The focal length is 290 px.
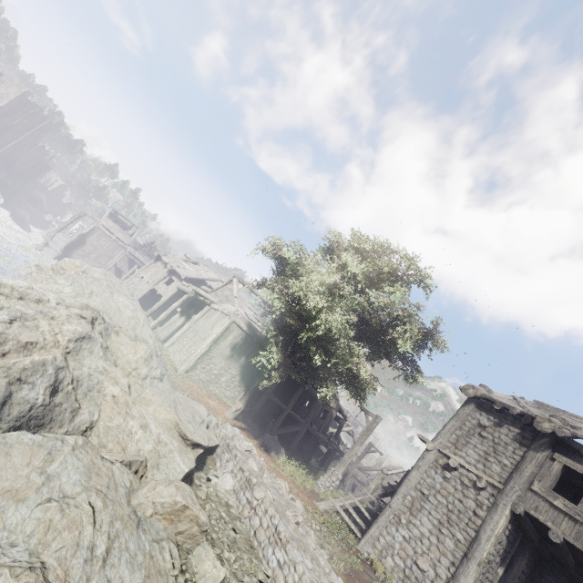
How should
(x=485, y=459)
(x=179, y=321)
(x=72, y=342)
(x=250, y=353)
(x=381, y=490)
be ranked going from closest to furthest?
1. (x=72, y=342)
2. (x=485, y=459)
3. (x=381, y=490)
4. (x=250, y=353)
5. (x=179, y=321)

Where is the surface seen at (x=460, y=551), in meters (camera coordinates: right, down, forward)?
(5.36, 8.25, 9.25)

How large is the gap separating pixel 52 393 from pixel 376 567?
1119cm

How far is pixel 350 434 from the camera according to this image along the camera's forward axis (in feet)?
139

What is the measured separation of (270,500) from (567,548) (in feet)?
30.8

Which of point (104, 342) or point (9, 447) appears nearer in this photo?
point (9, 447)

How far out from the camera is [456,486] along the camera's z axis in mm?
10531

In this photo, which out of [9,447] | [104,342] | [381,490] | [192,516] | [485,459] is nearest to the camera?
[9,447]

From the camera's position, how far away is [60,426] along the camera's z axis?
629 cm

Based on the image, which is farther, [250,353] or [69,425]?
[250,353]

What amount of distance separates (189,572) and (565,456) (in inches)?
469

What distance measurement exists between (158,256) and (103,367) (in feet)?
89.0

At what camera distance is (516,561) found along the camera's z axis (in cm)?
1065

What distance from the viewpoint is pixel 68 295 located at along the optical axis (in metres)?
13.5

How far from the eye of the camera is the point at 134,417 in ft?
23.9

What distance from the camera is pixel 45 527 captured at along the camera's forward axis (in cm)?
369

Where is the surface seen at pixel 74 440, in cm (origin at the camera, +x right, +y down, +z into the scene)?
(-388, 266, 520)

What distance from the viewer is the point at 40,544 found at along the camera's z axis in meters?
3.54

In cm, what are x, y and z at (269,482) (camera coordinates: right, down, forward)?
(-74, 630, 962)

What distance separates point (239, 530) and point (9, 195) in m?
66.6

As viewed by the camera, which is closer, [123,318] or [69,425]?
[69,425]

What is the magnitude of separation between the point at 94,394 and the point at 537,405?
64.3ft

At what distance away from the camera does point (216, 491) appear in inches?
317
